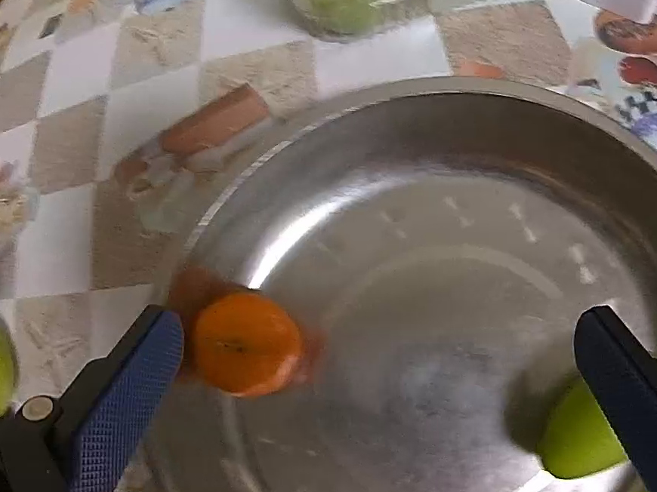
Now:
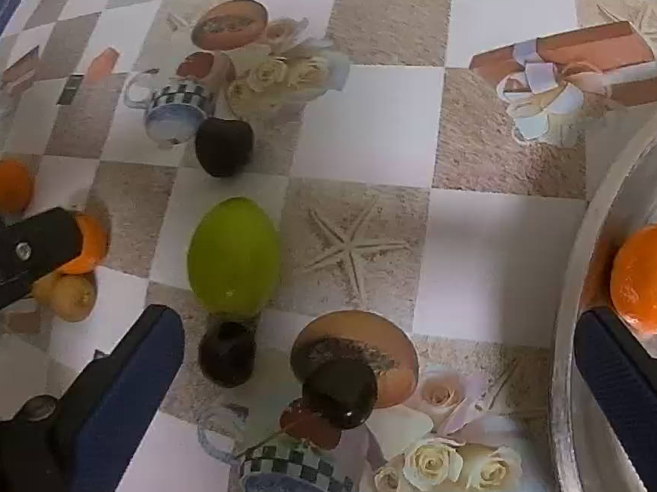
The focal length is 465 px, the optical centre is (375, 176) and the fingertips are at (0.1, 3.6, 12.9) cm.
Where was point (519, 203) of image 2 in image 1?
[149, 291]
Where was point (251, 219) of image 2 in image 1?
out of view
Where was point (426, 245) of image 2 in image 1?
[92, 338]
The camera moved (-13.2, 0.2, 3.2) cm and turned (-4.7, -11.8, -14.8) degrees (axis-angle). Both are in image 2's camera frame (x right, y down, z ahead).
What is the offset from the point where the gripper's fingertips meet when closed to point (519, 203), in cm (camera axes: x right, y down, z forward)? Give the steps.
Match in image 1: (149, 291)
Lens distortion: too large to triangulate
Depth by eye ~ 18.5 cm
Right of the camera ~ 6.0 cm
Down from the camera ~ 1.1 cm
Offset = (right, down, depth) - fingertips = (6.0, 1.1, 18.5) - (0.1, 3.6, 12.9) = (5.9, -2.5, 5.6) cm
Between the fingers? no
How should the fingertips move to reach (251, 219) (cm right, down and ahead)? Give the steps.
Match in image 1: out of view, so can't triangulate
Depth by eye ~ 18.0 cm
Right of the camera = (x - centre x) * depth / focal length = (251 - 375) * 18.0 / 465 = -4.8 cm
Down from the camera = (y - centre y) * depth / focal length = (219 - 176) * 18.0 / 465 = 1.7 cm
Offset = (right, down, depth) - fingertips = (-4.8, 1.7, 18.0) - (0.1, 3.6, 12.9) = (-4.9, -1.9, 5.1) cm
Between the fingers? no
